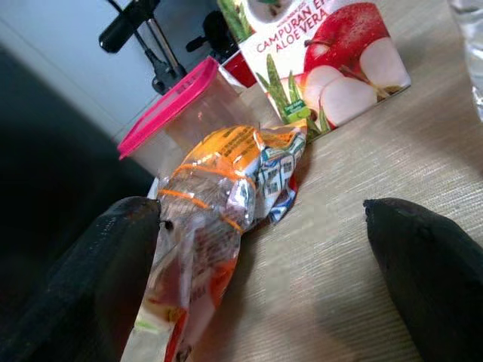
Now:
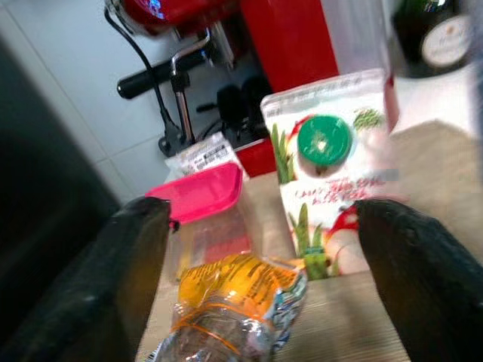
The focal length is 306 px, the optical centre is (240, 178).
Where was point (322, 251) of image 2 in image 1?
[303, 104]
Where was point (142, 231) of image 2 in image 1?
on the gripper
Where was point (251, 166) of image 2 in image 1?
[242, 75]
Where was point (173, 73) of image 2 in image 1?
[139, 2]
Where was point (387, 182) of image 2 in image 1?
out of view
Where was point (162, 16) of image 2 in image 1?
out of view
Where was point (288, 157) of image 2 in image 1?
[238, 8]
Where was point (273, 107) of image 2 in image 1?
out of view
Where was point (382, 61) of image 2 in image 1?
out of view
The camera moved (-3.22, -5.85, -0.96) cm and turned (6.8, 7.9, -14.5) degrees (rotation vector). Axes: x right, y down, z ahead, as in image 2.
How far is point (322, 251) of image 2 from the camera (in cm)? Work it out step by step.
Same point in image 1: (303, 104)
Lens distortion: small
Without the rotation = (303, 104) rotated by (-6.8, -7.9, 14.5) degrees = (271, 154)
Parallax in y = 154 - 251 = -97 px
Pixels from centre = 154 - 178 = -24 px
Depth = (focal length × move down - pixels from centre × move ahead) / parallax = (306 × (-5.85) - (-24) × (-0.96)) / (-97) = (-1790.1 - 23.04) / (-97) = -1813.14 / (-97) = 18.7 cm
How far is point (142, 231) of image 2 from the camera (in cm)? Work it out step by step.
Same point in image 1: it moves with the camera, so can't triangulate
Depth ≈ 7.2 cm
